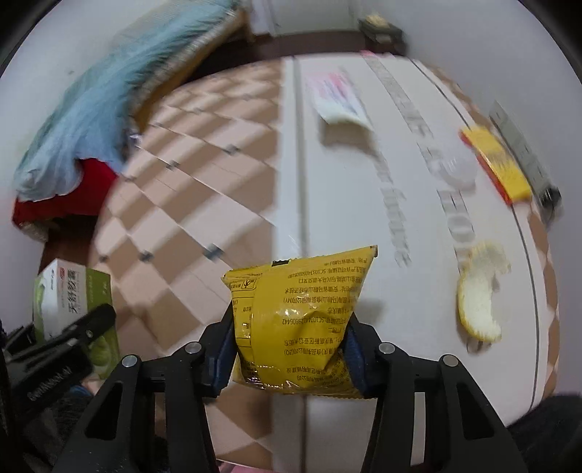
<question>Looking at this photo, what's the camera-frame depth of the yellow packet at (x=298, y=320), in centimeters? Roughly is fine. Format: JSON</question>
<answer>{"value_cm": 8}</answer>
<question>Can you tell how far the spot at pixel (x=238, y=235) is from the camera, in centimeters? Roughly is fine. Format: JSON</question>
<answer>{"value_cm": 18}</answer>
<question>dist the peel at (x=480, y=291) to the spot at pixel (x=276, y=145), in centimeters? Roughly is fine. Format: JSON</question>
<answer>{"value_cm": 23}</answer>
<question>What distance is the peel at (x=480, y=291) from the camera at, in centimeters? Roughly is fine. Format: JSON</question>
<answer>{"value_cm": 11}</answer>
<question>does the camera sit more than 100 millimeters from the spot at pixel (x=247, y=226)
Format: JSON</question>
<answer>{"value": true}</answer>
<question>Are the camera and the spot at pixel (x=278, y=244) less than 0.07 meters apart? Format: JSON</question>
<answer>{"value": false}</answer>
